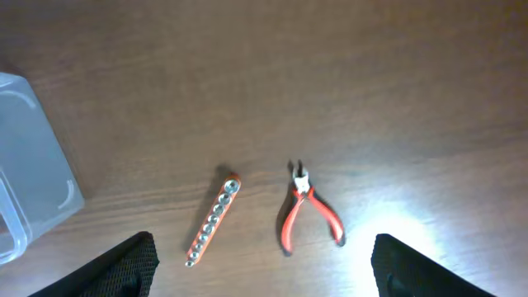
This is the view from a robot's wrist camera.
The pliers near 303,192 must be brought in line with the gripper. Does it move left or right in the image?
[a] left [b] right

a

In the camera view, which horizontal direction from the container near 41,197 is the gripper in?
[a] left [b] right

b

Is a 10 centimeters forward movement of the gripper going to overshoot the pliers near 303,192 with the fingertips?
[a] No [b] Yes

a

